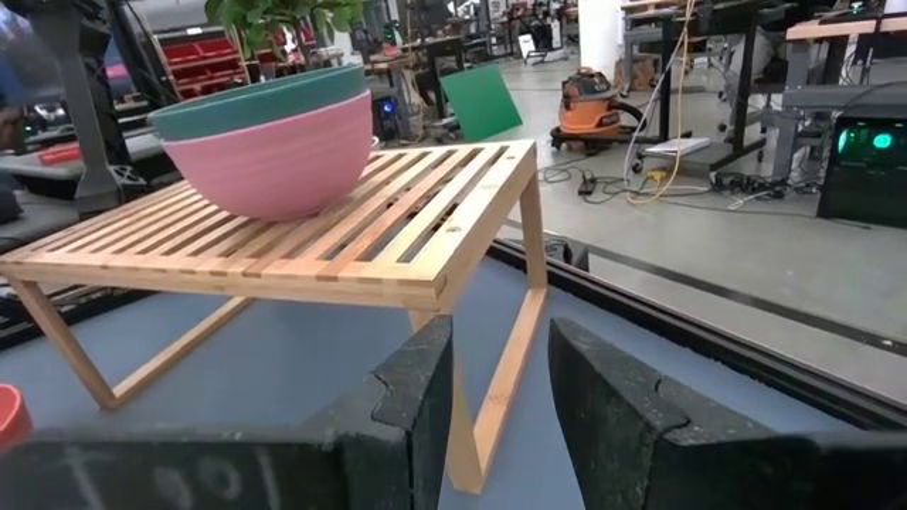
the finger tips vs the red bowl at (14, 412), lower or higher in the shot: higher
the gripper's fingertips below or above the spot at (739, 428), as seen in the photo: above
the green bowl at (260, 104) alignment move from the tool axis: left 5.3 in, then up 1.8 in
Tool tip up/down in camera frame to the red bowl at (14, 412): down
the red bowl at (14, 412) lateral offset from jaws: left 13.9 in
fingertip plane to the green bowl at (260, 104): 7.8 in
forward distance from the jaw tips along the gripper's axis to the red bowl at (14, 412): 7.3 in
